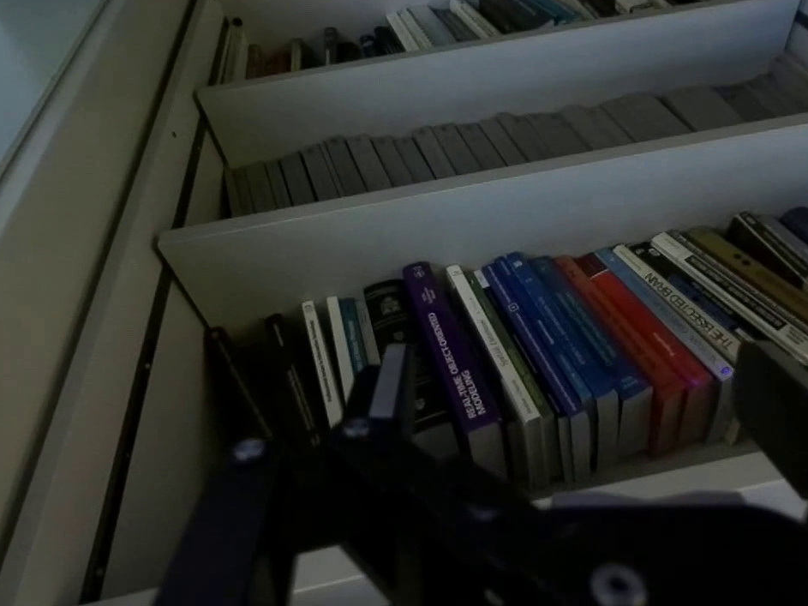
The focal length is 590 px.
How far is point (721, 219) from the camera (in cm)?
82.7
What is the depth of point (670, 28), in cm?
98.9
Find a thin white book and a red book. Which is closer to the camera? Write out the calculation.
Thin white book: pixel (524, 427), depth ≈ 64.1 cm
Red book: pixel (635, 315), depth ≈ 74.6 cm
Depths: 64.1 < 74.6
Closer: thin white book
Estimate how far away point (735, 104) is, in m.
1.051
